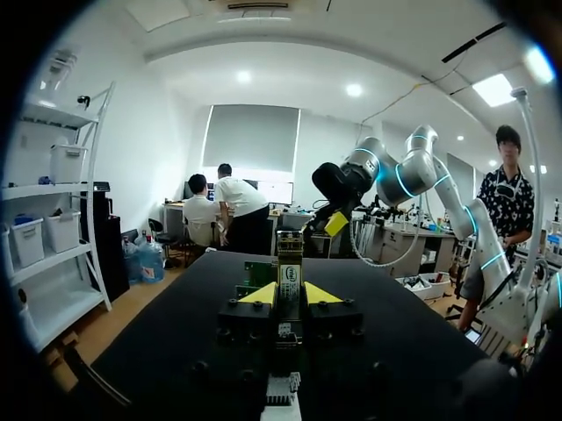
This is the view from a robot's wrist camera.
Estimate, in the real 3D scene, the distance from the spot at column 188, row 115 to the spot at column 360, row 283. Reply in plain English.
Straight-line distance, the spot at column 188, row 115 to the spot at column 360, row 283: 140.0 inches.
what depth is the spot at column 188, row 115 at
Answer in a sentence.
The spot at column 188, row 115 is at a depth of 103.1 inches.
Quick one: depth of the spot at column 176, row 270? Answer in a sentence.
Seen from the camera, the spot at column 176, row 270 lies at a depth of 73.0 inches.
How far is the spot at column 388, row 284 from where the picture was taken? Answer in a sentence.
The distance from the camera to the spot at column 388, row 284 is 19.8 inches.
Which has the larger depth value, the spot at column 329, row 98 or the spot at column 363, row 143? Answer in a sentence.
Of the spot at column 329, row 98 and the spot at column 363, row 143, the one with the larger depth is the spot at column 329, row 98.
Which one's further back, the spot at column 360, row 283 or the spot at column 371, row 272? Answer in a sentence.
Between the spot at column 360, row 283 and the spot at column 371, row 272, the object deeper in the scene is the spot at column 371, row 272.
